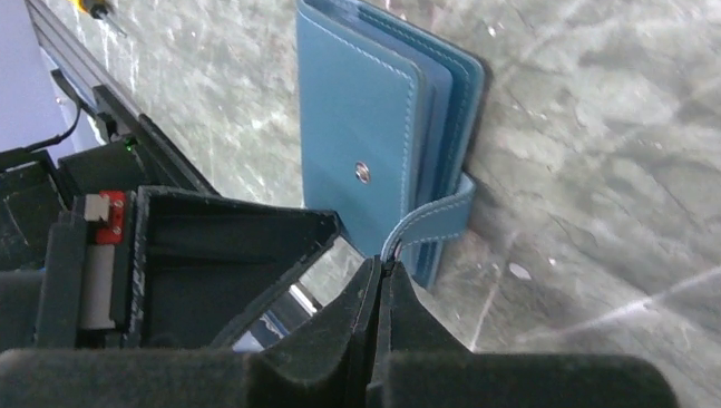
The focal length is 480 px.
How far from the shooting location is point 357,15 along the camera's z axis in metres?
0.177

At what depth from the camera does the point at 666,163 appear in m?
0.115

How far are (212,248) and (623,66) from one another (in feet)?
0.514

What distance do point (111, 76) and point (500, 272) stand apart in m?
0.419

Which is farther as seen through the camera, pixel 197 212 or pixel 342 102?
pixel 197 212

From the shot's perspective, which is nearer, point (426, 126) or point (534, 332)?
point (426, 126)

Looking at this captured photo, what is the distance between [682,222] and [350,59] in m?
0.109

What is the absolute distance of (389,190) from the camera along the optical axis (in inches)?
6.81

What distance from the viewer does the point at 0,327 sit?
0.508 ft

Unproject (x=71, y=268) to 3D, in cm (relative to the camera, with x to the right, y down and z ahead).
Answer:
(-9.0, 2.0, 15.9)

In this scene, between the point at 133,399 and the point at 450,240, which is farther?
the point at 450,240

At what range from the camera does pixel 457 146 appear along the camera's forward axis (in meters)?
0.157

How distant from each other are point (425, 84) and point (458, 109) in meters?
0.017

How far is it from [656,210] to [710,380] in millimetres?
53

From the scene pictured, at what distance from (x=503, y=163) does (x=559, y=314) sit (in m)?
0.056

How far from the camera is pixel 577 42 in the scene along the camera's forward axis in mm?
122

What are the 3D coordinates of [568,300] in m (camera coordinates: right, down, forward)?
(0.070, 0.032, 0.156)

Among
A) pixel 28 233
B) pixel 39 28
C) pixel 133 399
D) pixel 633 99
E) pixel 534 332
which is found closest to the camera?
pixel 133 399

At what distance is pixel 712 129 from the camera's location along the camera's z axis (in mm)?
105

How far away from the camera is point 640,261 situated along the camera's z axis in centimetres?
13.1

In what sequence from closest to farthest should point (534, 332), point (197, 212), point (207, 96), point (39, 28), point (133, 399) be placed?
1. point (133, 399)
2. point (534, 332)
3. point (197, 212)
4. point (207, 96)
5. point (39, 28)

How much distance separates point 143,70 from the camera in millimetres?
388

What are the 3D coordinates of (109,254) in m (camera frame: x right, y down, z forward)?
(-0.084, 0.017, 0.171)
